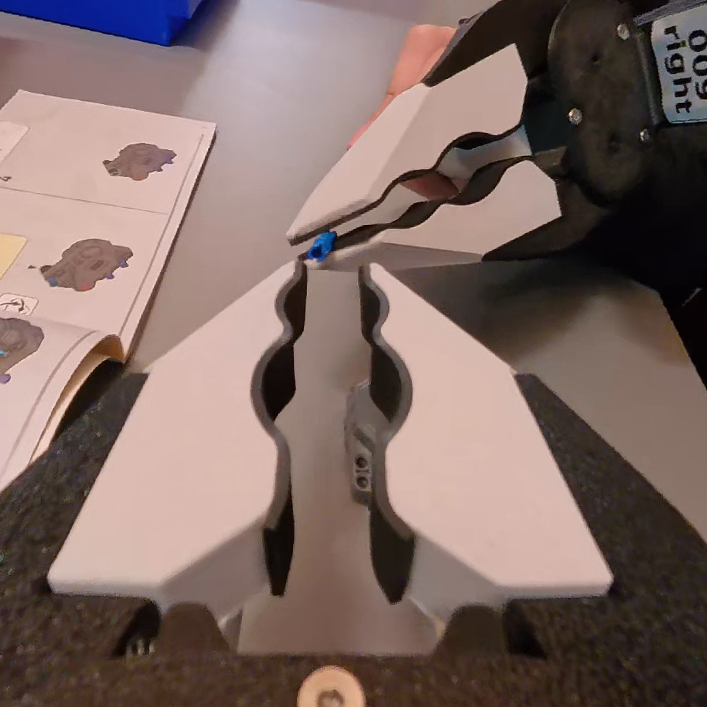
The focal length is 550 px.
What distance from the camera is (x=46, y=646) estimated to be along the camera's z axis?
0.058 m

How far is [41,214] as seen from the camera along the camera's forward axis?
276 mm

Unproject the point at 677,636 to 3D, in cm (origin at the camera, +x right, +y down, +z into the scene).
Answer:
(3.5, 3.0, 6.2)

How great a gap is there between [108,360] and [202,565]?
0.624ft

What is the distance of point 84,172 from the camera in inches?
11.88

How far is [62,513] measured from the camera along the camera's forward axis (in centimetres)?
7.2

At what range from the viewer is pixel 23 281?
0.247 m

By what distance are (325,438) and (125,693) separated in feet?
0.595

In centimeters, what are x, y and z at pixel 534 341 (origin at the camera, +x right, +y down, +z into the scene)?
(9.4, -0.7, 29.1)

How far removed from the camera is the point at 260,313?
0.111m

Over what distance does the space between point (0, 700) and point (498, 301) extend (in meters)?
0.284

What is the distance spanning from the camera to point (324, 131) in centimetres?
37.8

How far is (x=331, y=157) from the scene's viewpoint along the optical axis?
360mm

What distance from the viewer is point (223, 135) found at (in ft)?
1.159

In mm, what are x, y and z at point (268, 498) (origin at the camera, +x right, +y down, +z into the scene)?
(-12, 19, 74)
